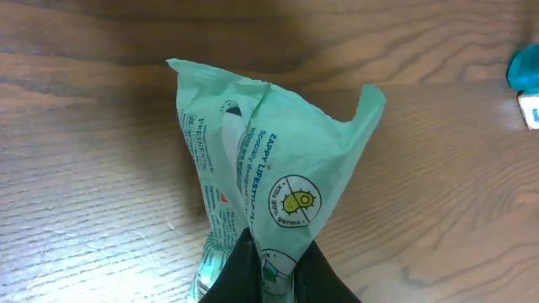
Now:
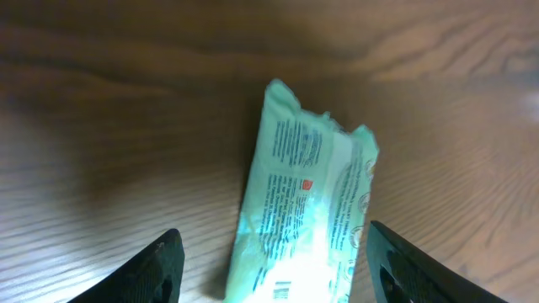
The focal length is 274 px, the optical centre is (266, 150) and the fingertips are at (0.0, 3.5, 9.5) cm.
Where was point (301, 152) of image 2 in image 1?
[203, 158]
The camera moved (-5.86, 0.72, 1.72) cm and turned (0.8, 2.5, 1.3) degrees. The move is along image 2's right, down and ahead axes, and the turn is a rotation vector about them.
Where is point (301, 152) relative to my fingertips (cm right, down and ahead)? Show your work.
Same point in image 1: (203, 158)
Lens distortion: small
Without the rotation = (203, 158) rotated by (-0.8, -2.5, -1.3) degrees = (190, 164)
Shift in x = 190 - 301 = -111 px
Pixels from centre = 190 - 266 = -76 px
Depth = (focal length * move right - pixels from centre * move ahead) / shift = (274 * (-5.86) - (-76) * 1.72) / (-111) = (-1605.64 - (-130.72)) / (-111) = -1474.92 / (-111) = 13.3 cm
Right of the camera = (x - centre x) * depth / focal length = (301 - 266) * 13.3 / 274 = 1.7 cm
Down from the camera = (y - centre y) * depth / focal length = (152 - 150) * 13.3 / 274 = 0.1 cm
Offset = (right, down, depth) - fingertips = (1.7, 0.1, 13.3) - (0.0, 3.5, 9.5) = (1.7, -3.4, 3.8) cm
Between the fingers? no
